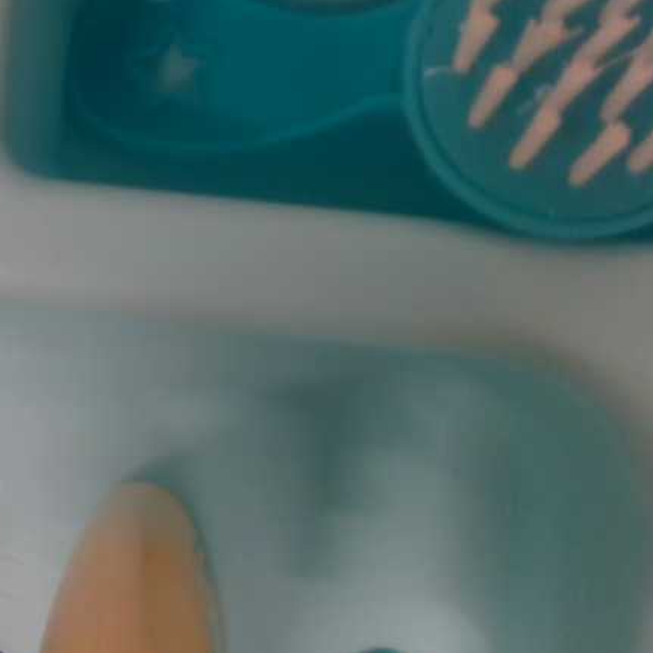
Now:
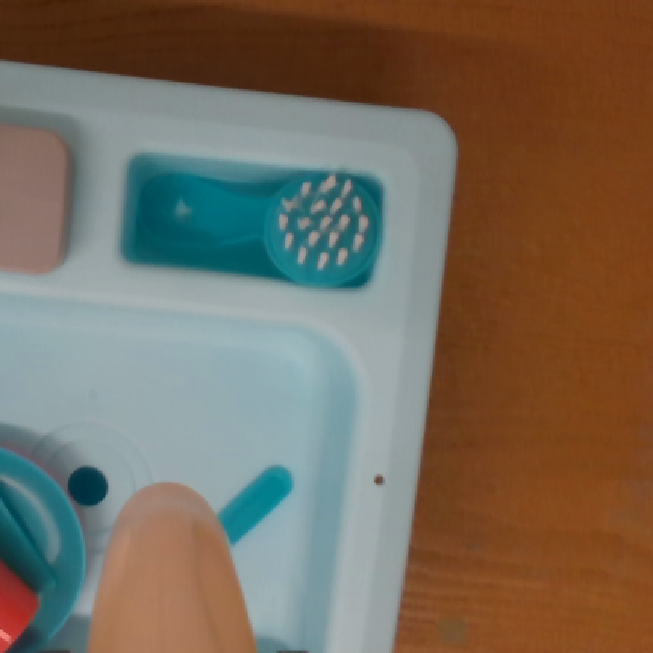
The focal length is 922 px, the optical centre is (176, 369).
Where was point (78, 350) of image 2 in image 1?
out of view
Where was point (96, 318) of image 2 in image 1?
out of view
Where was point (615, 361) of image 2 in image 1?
out of view
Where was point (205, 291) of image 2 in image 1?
[239, 253]
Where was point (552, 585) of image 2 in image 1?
out of view
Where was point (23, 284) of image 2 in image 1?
out of view
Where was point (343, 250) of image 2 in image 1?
out of view
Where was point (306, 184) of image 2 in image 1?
out of view
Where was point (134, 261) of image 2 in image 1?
[39, 169]
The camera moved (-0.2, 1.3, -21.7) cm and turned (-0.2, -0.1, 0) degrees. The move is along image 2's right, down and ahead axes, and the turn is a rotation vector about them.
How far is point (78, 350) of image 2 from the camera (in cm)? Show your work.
Same point in image 1: out of view, so can't triangulate
Estimated depth ≈ 40.1 cm
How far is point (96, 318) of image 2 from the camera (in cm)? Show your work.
Same point in image 1: out of view, so can't triangulate
Estimated depth ≈ 39.9 cm
